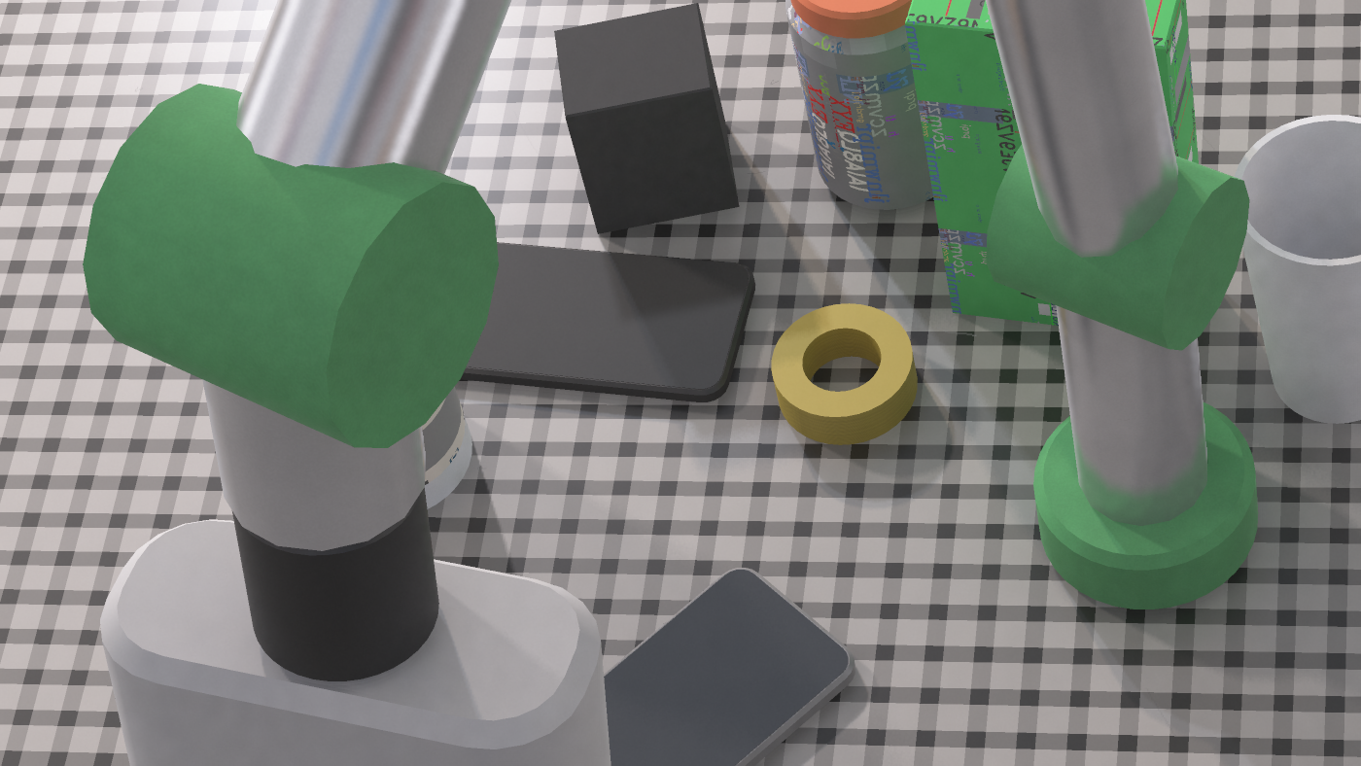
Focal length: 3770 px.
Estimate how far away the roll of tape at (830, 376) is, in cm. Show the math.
Actual span ≈ 5.6 cm
Opposite edges: (776, 388), (913, 360)
Span in pixels = sqrt((913 - 776)^2 + (388 - 360)^2) = 140 px
Distance = focal length * actual span / span in pixels = 3770 * 5.6 / 140 = 150.8 cm
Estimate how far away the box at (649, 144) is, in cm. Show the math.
Actual span ≈ 9.0 cm
Opposite edges: (625, 17), (665, 221)
Span in pixels = sqrt((665 - 625)^2 + (221 - 17)^2) = 208 px
Distance = focal length * actual span / span in pixels = 3770 * 9.0 / 208 = 163.1 cm
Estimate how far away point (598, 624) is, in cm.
147.8
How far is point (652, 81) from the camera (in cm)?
154.2
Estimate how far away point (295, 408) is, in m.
0.841
